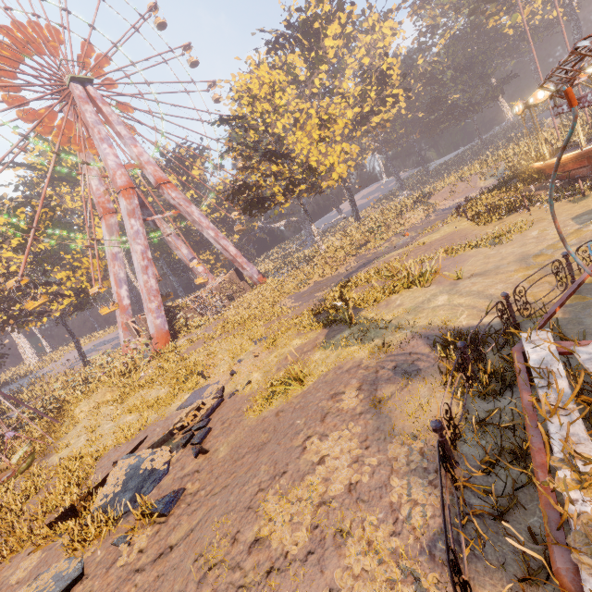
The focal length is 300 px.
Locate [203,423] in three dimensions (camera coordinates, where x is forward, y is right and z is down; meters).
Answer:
(9.64, -3.03, 4.14)

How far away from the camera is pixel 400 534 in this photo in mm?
3607

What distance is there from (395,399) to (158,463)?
700cm

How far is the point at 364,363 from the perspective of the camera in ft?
26.3

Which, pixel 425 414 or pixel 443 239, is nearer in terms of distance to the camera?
pixel 425 414

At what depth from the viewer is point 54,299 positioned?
113 ft

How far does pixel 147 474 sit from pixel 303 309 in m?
10.8

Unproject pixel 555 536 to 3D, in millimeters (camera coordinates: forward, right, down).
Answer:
(2416, 2118, 1959)

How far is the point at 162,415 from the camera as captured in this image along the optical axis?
39.4 feet

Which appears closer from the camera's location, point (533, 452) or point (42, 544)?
point (533, 452)

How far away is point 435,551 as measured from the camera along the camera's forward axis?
3.28 metres

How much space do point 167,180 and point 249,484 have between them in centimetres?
3364

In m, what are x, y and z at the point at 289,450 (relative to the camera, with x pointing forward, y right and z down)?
(6.02, -0.14, 3.15)

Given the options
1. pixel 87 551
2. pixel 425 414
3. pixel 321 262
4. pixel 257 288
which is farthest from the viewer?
pixel 257 288

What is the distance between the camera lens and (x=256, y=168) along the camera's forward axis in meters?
33.3

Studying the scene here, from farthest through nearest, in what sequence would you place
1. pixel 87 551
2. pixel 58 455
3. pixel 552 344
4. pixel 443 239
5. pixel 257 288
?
1. pixel 257 288
2. pixel 443 239
3. pixel 58 455
4. pixel 87 551
5. pixel 552 344

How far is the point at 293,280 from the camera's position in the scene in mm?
30734

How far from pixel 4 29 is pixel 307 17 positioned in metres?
30.4

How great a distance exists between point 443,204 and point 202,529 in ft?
123

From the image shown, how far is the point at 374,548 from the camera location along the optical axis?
346 cm

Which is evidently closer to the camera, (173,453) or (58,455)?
(173,453)

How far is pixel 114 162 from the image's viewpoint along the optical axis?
28719 mm

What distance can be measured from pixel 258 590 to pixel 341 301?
10636mm
